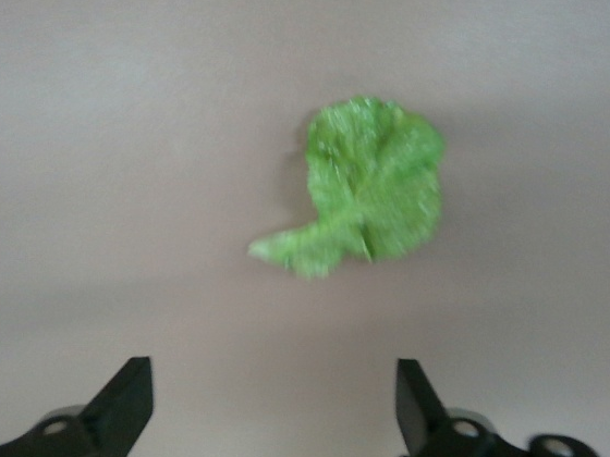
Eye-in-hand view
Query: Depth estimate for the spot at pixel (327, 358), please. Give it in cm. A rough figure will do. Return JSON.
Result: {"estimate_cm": 38}
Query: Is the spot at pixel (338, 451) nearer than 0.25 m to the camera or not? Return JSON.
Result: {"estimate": false}
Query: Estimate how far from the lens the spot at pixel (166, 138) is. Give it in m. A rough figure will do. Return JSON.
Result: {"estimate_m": 0.31}
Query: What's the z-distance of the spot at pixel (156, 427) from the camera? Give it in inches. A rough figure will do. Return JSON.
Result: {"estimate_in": 15}
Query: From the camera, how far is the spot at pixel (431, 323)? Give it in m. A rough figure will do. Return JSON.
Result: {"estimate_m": 0.38}
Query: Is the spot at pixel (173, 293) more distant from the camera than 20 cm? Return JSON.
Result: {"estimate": true}
